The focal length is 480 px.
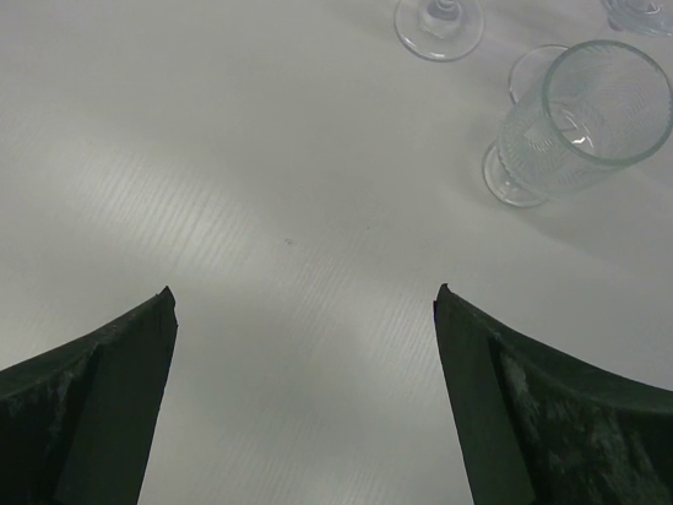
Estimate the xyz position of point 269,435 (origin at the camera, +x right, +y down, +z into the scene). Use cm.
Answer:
(-4.4, 12.0, 31.7)

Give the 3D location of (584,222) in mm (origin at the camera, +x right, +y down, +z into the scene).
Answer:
(177, -22, 346)

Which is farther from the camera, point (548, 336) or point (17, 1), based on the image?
point (17, 1)

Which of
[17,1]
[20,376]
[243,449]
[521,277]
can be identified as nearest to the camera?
[20,376]

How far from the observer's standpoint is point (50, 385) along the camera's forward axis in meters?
0.082

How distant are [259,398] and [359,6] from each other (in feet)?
0.990

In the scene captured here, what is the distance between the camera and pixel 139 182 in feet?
1.125

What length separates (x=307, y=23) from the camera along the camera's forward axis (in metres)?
0.367

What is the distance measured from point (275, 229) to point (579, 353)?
22.6cm

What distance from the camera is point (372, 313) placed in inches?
13.07

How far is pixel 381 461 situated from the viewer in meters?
0.317

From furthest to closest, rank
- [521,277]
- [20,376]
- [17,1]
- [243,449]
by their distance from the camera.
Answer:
[17,1], [521,277], [243,449], [20,376]

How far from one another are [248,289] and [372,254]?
0.294 ft

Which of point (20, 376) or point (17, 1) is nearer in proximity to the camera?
point (20, 376)

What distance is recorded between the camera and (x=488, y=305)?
1.099ft

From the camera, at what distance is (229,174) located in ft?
1.133

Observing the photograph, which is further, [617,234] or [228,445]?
[617,234]

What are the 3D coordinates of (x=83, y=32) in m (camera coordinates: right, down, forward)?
(-0.196, -0.171, 0.361)

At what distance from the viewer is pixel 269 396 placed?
321mm

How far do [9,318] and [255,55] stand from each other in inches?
10.17

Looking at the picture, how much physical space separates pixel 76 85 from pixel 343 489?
1.141 feet

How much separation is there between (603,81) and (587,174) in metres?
0.058

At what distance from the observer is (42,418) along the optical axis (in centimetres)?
7.8
